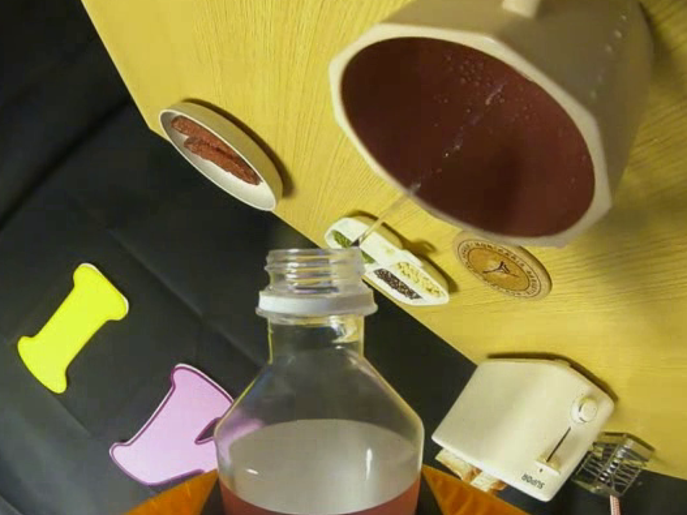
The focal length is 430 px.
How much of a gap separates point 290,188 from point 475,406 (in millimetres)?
402

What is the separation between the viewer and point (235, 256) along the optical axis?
0.755 metres

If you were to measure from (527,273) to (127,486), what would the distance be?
0.797m

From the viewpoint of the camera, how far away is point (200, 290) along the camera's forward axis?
0.734 m

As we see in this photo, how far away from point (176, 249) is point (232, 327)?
0.202m

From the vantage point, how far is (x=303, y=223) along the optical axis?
2.127ft

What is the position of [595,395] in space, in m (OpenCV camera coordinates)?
(0.286, 0.169, 0.397)

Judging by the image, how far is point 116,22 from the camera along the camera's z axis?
0.388m

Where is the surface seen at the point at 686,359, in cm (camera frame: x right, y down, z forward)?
(31.5, 9.4, 28.5)

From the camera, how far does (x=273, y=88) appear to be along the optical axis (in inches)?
14.81

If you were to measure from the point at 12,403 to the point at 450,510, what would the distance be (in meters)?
0.952

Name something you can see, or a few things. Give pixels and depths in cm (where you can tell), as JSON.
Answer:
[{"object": "round brown coaster", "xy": [502, 266], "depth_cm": 38.4}, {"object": "white faceted cup", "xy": [512, 74]}]

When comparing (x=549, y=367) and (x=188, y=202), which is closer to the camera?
(x=549, y=367)

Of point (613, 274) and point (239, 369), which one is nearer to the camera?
point (613, 274)

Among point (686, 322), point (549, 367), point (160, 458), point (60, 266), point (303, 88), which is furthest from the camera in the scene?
point (60, 266)

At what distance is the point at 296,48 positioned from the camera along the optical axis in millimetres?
307

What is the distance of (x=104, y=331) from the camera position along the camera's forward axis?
27.75 inches

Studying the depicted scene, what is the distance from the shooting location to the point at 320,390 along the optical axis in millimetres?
106
